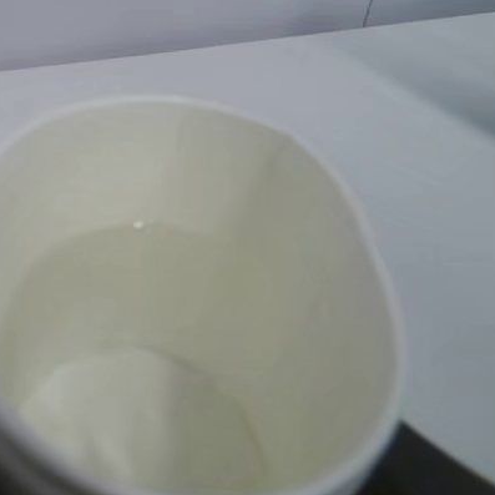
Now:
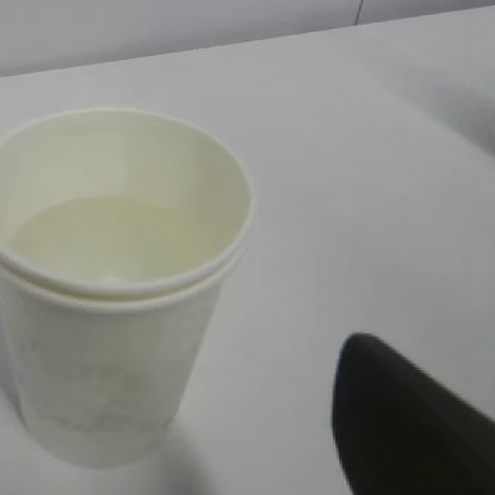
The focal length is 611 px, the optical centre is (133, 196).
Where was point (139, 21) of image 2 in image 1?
[128, 15]
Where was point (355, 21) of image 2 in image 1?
[363, 23]
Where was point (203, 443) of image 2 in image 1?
out of view
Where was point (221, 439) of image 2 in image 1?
out of view
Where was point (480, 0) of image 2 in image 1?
[486, 7]
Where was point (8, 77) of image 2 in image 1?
out of view
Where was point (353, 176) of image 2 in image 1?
[404, 199]
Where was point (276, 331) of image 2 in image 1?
hidden
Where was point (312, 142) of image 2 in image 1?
[346, 158]
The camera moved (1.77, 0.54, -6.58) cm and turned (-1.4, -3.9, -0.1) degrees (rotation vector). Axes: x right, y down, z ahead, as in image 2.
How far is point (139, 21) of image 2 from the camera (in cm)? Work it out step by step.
In image 1: (128, 15)
Lens distortion: small
Without the rotation = (128, 15) rotated by (1.4, 3.9, 0.1) degrees = (170, -2)
Parallax in x = 170 - 139 = 31 px
Pixels from centre = 170 - 133 = 37 px
Depth = (focal length * move right - pixels from centre * move ahead) / parallax = (611 * 1.77 - 37 * (-6.58)) / 31 = (1081.47 - (-243.46)) / 31 = 1324.93 / 31 = 42.7 cm
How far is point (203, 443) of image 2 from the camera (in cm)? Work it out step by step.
In image 1: out of view, so can't triangulate
Depth by eye ≈ 18.4 cm
